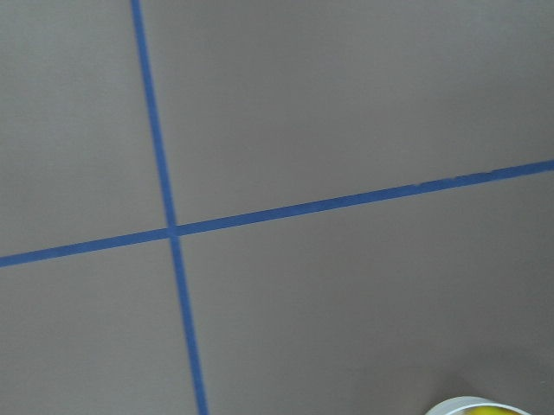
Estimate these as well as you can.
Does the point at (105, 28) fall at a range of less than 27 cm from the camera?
No
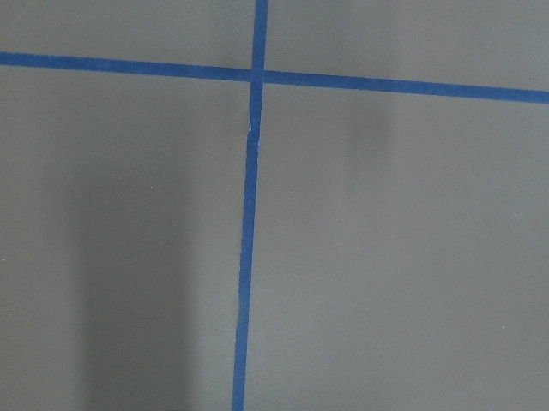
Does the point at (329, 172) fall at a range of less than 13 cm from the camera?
No
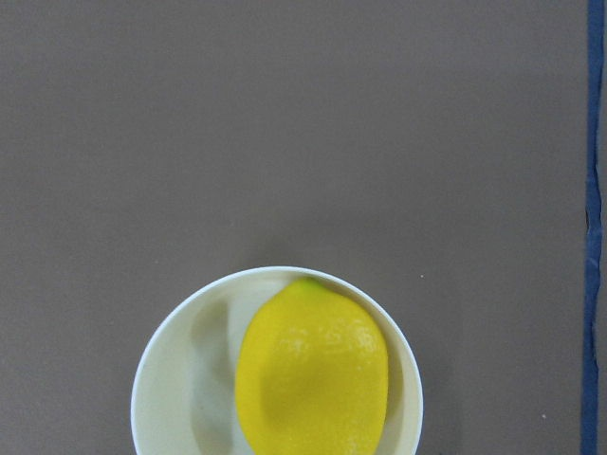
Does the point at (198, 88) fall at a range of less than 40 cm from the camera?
Yes
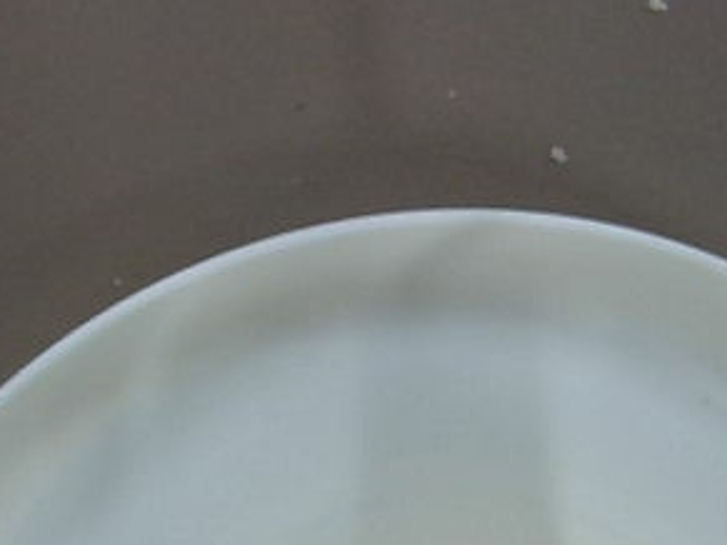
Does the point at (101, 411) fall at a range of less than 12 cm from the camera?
No
